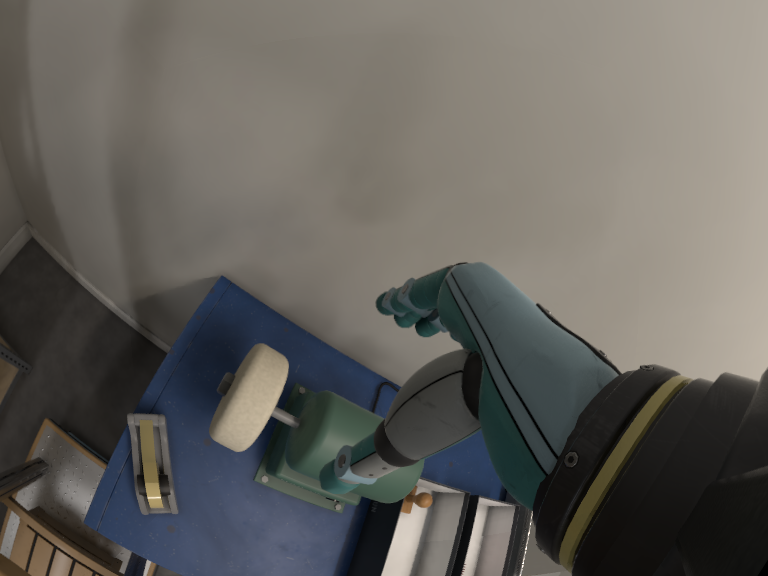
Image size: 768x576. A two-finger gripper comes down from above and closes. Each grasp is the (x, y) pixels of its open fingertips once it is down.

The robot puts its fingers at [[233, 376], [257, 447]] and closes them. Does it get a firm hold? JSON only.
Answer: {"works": false, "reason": "slips"}

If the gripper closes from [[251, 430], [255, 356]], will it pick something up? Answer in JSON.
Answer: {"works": false, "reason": "too_narrow"}

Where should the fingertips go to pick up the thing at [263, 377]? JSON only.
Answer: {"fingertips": [[225, 380], [278, 410]]}

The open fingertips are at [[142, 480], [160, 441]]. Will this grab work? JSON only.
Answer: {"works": false, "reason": "too_narrow"}

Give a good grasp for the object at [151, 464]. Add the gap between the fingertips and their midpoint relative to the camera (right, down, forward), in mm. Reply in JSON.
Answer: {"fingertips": [[128, 465], [175, 466]], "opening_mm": 71, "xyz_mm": [-316, 243, 316]}

